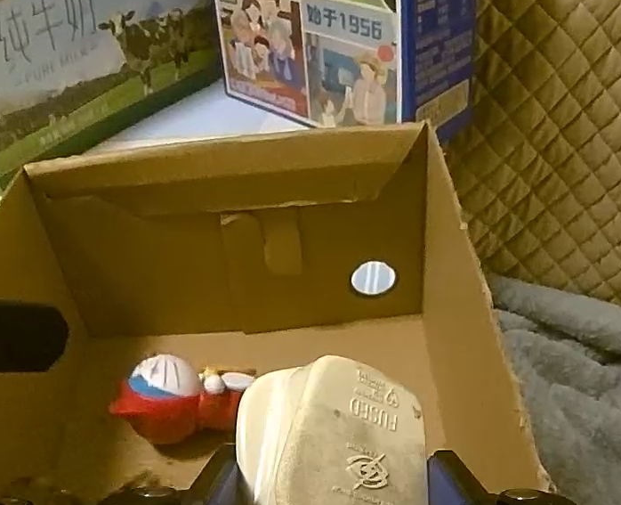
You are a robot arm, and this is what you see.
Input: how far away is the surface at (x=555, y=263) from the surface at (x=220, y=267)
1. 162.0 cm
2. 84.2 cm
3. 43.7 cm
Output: 3. 43.7 cm
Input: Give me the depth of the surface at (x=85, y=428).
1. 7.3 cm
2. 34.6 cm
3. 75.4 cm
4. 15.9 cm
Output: 2. 34.6 cm
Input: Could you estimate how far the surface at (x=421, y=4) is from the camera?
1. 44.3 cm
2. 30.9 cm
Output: 1. 44.3 cm
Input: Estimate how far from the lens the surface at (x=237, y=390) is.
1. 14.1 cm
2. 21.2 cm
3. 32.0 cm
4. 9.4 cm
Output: 3. 32.0 cm
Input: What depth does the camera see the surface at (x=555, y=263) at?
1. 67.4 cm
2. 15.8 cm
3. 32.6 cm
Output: 1. 67.4 cm
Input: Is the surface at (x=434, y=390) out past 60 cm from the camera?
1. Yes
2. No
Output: 2. No
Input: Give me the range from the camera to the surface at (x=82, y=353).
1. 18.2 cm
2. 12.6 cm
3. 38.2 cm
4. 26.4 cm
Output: 3. 38.2 cm
